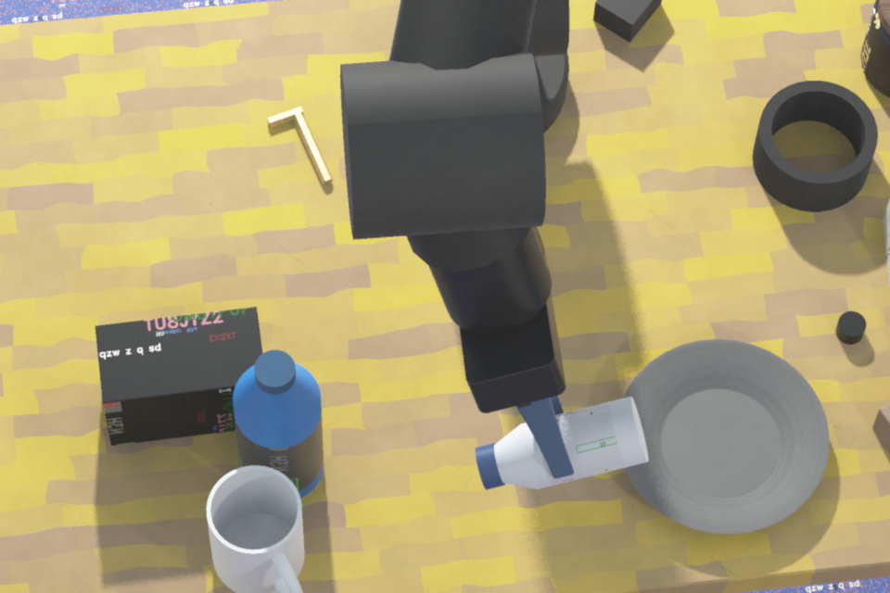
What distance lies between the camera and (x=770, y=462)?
2.299 metres

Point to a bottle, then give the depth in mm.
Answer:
(280,420), 2162 mm

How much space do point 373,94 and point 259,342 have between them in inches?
20.92

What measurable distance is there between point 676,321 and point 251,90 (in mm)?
403

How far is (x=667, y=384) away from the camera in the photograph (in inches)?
91.32

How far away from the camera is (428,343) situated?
2344 mm

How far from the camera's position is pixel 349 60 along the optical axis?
8.072 ft

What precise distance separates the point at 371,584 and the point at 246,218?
0.332 metres

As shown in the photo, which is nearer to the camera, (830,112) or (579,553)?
(579,553)

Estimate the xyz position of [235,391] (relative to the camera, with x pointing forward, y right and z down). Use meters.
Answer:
(2.185, -0.155, 0.070)

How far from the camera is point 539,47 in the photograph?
2.308 meters

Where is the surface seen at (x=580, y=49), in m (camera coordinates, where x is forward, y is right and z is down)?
(2.470, 0.114, -0.207)

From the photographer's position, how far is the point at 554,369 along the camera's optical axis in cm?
185.1

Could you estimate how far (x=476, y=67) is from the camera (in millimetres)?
1770

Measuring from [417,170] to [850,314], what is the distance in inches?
27.33

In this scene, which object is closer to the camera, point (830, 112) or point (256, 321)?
point (256, 321)

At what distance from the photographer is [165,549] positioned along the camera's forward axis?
7.417ft
